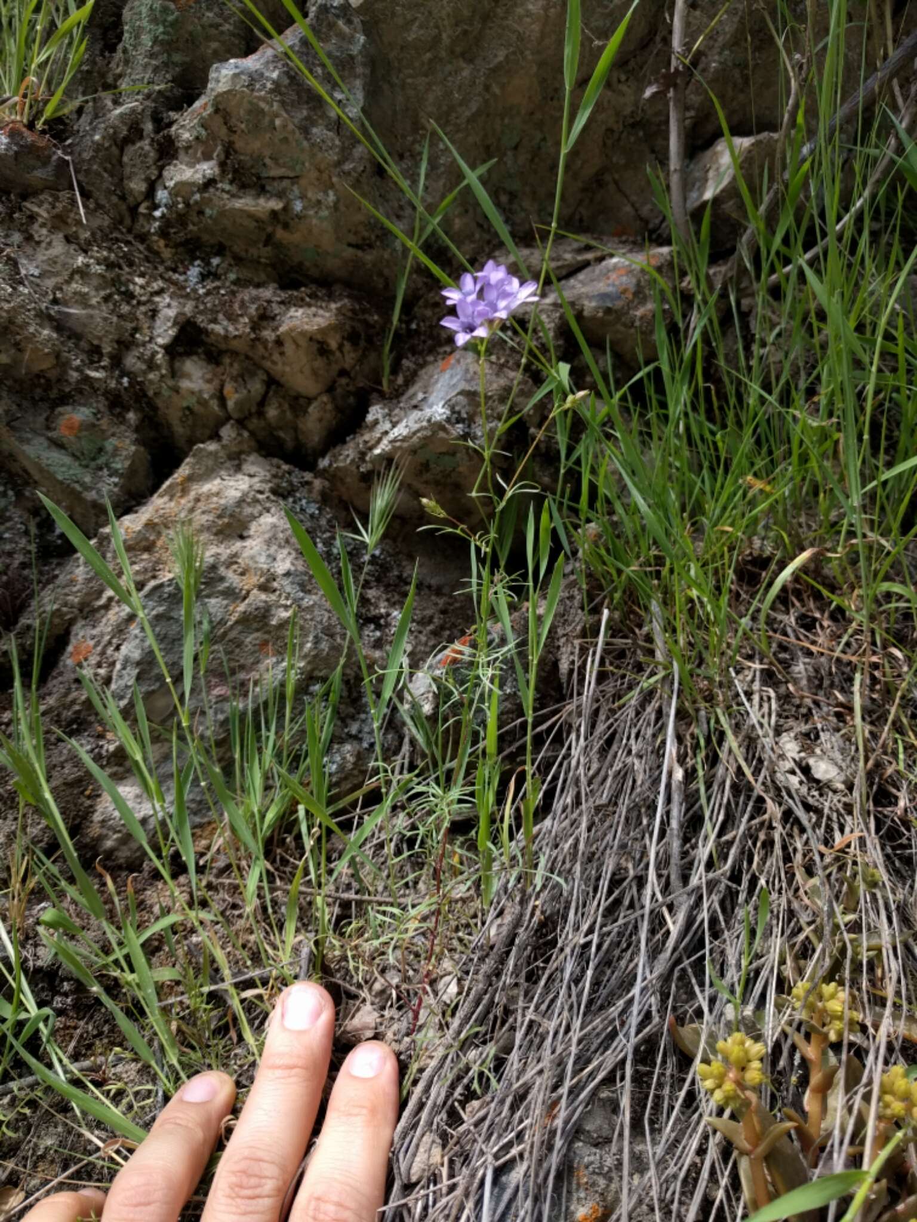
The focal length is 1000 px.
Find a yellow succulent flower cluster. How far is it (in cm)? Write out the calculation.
Location: (732, 1070)
Edge pixels: (713, 1100), (752, 1040)
Apparent size = √((752 - 713)² + (1100 - 1040)²) = 72 px
Physical size ≈ 1.8 cm
Depth = focal length × physical size / apparent size = 1000 × 1.8 / 72 = 25.0 cm
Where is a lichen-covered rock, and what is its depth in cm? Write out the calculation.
Location: (233, 614)
Edge pixels: (49, 720), (387, 544)
Apparent size = √((387 - 49)² + (720 - 544)²) = 381 px
Physical size ≈ 15.4 cm
Depth = focal length × physical size / apparent size = 1000 × 15.4 / 381 = 40.4 cm
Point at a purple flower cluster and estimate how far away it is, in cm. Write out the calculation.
Location: (485, 301)
Edge pixels: (449, 327), (533, 280)
Apparent size = √((533 - 449)² + (327 - 280)²) = 96 px
Physical size ≈ 3.3 cm
Depth = focal length × physical size / apparent size = 1000 × 3.3 / 96 = 34.4 cm
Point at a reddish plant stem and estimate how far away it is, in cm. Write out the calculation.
Location: (756, 1162)
Edge pixels: (748, 1108), (763, 1207)
Apparent size = √((763 - 748)² + (1207 - 1108)²) = 100 px
Physical size ≈ 2.6 cm
Depth = focal length × physical size / apparent size = 1000 × 2.6 / 100 = 26.0 cm
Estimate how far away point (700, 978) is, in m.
0.31
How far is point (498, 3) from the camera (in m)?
0.45
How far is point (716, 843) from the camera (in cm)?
32.8
